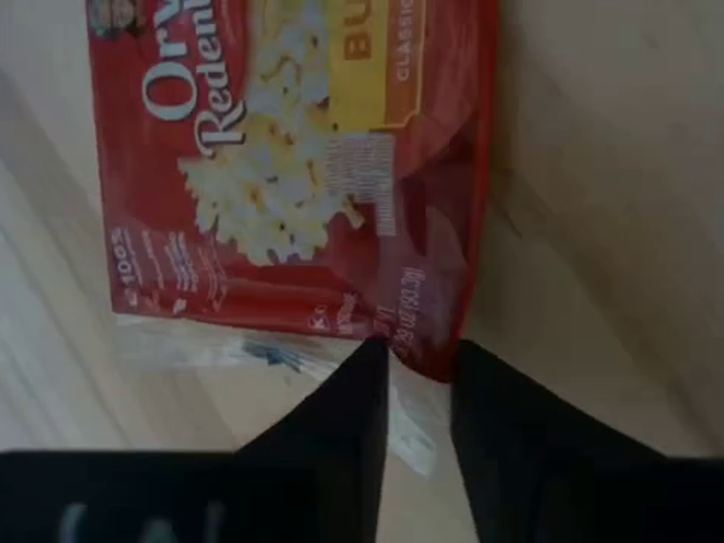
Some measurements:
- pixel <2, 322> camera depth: 0.21 meters.
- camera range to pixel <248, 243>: 0.12 meters.
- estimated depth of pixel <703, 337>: 0.09 meters.
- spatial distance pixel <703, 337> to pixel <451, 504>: 0.07 meters.
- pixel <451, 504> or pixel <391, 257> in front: Pixel <391, 257>.
